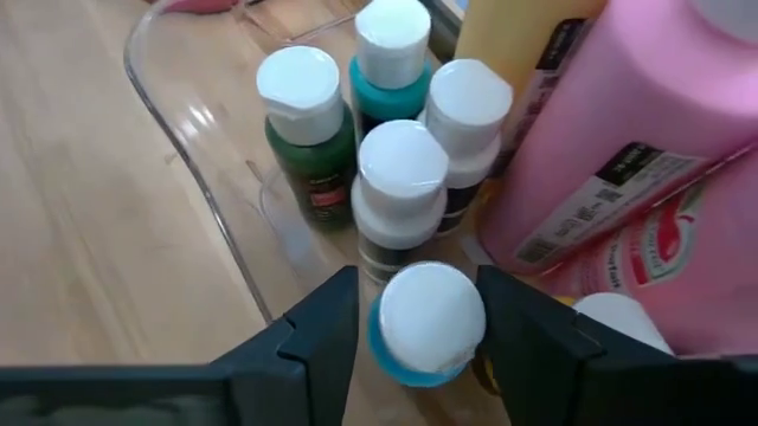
- If a reach ended at the white cap at (299,71) instead of the yellow bottle at (522,34), which way must the arm go to fix it, left or right?
- right
- If the picture were mirrored vertically, on which side of the yellow bottle at (522,34) would the white cap at (299,71) show up, right or left?
- left
